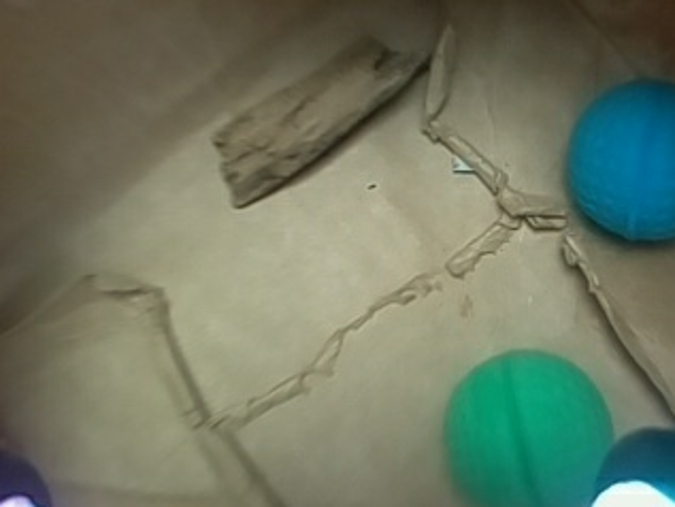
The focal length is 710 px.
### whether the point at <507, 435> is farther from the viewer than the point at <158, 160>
no

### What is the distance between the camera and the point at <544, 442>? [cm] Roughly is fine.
16 centimetres

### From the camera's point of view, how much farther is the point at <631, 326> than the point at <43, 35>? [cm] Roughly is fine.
3 centimetres

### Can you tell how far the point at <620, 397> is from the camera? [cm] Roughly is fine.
19 centimetres

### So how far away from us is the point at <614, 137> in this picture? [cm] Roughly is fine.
17 centimetres

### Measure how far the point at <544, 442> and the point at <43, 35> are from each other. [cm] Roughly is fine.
15 centimetres

